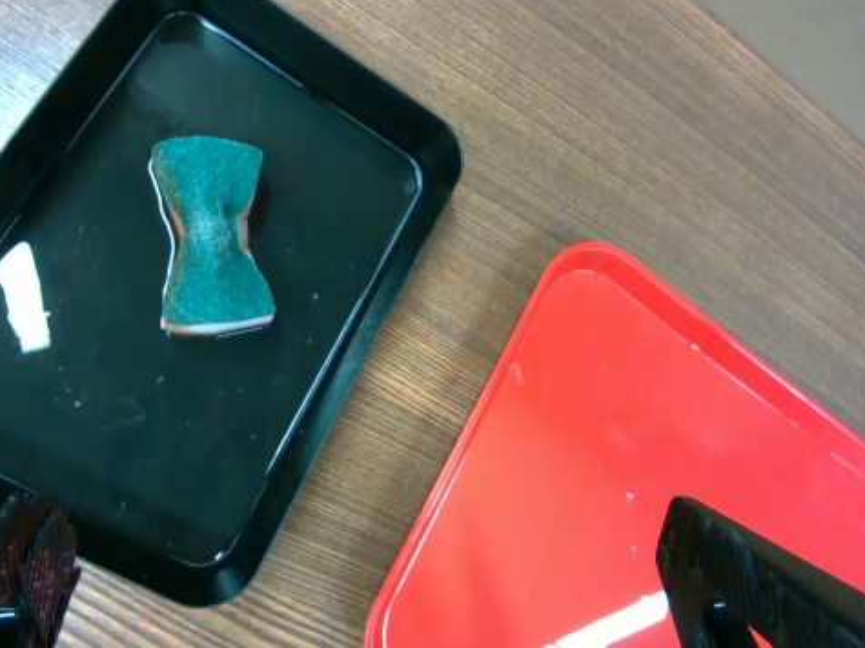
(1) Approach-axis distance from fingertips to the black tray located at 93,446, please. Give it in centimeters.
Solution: Looks like 15.8 centimeters.
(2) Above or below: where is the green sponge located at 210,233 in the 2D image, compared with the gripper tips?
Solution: In the 2D image, the green sponge located at 210,233 is above the gripper tips.
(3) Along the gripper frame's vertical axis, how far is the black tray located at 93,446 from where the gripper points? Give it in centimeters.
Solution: Move the gripper 10.7 centimeters down.
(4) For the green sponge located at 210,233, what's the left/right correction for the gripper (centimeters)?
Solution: Close to 7.3 centimeters left.
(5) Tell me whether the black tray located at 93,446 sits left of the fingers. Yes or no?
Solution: yes
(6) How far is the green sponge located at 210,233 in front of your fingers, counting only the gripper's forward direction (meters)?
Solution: The green sponge located at 210,233: 0.199 meters.
